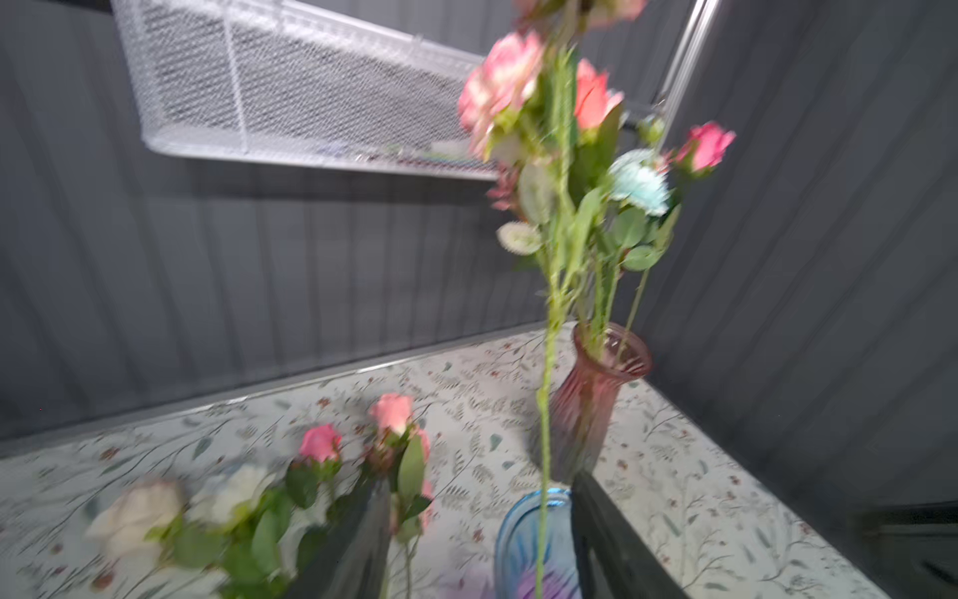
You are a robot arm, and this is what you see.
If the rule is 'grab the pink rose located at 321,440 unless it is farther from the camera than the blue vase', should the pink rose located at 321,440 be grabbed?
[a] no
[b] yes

[a] no

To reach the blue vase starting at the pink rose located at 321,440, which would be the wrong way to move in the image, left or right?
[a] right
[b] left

[b] left

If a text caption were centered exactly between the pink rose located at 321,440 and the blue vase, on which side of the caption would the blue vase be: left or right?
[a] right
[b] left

[a] right

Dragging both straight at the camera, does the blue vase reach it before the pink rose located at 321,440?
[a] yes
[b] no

[a] yes

